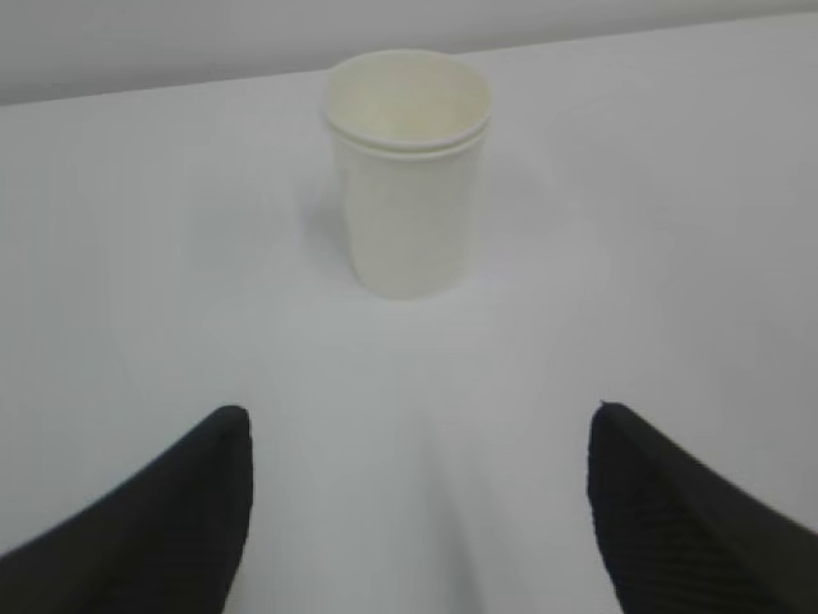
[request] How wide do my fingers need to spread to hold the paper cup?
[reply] 0.054 m
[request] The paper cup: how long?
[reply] 0.107 m
